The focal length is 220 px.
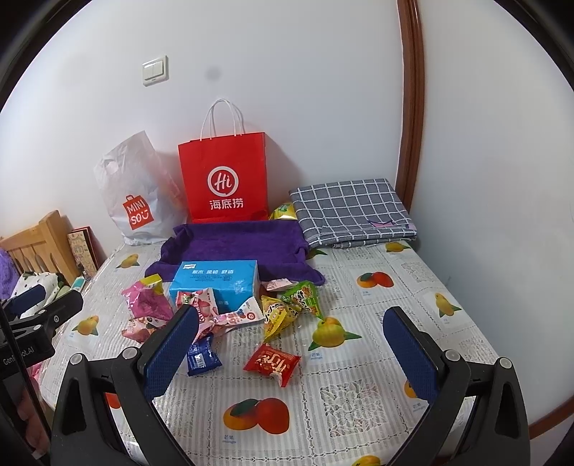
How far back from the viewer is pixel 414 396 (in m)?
0.215

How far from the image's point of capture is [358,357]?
0.935 feet

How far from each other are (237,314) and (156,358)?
282 mm

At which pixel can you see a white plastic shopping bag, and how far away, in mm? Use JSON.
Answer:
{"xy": [136, 194], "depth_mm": 482}

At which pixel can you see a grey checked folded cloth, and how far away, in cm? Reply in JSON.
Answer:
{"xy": [352, 212], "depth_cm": 62.4}

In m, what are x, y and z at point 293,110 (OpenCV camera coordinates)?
(0.005, -0.387, 0.559)

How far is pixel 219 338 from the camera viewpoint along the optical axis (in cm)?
32.0

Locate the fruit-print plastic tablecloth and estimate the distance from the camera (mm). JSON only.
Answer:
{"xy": [359, 405], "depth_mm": 220}

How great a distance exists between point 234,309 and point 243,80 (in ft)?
1.943

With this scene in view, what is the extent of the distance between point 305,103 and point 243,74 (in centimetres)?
20.3

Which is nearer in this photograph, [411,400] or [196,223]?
[411,400]

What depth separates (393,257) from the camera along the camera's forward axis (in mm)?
505

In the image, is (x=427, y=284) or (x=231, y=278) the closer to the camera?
(x=231, y=278)

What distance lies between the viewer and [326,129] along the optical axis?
23.56 inches

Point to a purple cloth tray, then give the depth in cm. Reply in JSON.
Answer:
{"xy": [237, 244], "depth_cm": 56.0}

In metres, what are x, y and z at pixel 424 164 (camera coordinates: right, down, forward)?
(0.429, -0.257, 0.585)

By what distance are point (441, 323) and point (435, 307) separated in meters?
0.043

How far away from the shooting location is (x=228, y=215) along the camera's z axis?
0.599 metres

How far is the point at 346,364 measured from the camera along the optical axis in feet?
0.914

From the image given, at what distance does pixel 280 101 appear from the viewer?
0.539m

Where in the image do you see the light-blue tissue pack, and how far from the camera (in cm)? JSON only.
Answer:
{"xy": [215, 283], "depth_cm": 35.0}

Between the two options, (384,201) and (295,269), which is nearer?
(295,269)
